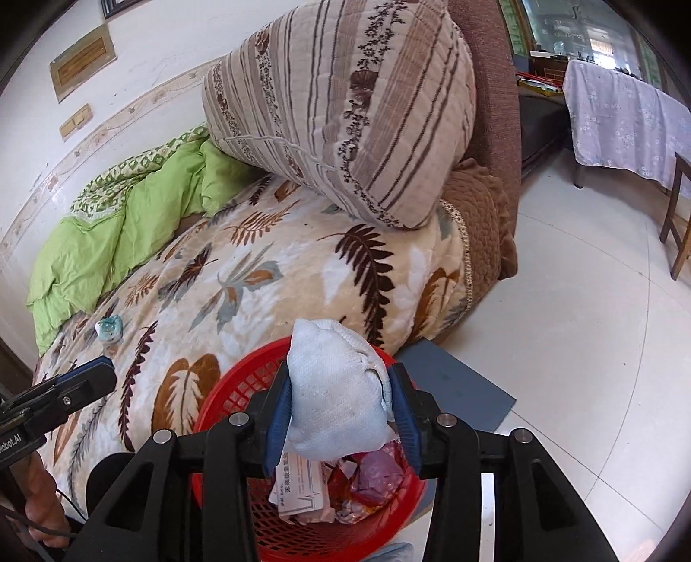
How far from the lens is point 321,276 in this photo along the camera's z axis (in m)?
0.320

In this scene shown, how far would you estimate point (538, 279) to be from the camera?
2.310ft

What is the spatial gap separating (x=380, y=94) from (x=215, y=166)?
2.130 ft

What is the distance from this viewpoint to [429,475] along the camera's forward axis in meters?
0.061

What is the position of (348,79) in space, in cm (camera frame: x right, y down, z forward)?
(0.8, -21.7, 19.8)

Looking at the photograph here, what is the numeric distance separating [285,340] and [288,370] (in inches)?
5.67

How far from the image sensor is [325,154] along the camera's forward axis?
278 mm

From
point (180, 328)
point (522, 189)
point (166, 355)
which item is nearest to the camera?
point (166, 355)

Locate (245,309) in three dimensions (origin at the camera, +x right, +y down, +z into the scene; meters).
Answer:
(-0.120, 0.014, 0.319)

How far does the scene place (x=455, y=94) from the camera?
20.0 cm

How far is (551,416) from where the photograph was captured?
17.19 inches

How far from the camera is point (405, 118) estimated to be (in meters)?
0.202

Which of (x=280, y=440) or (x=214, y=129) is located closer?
(x=280, y=440)

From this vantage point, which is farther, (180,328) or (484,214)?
(484,214)

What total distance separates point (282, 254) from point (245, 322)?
0.408 feet

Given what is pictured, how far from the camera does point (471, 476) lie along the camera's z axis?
5.0 centimetres

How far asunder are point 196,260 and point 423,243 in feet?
1.420

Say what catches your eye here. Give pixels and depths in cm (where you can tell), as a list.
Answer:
- grey mat (458, 389): 33.2 cm
- balled white sock (337, 389): 10.1 cm
- cloth-covered table (626, 117)
- basket (242, 394): 24.5 cm
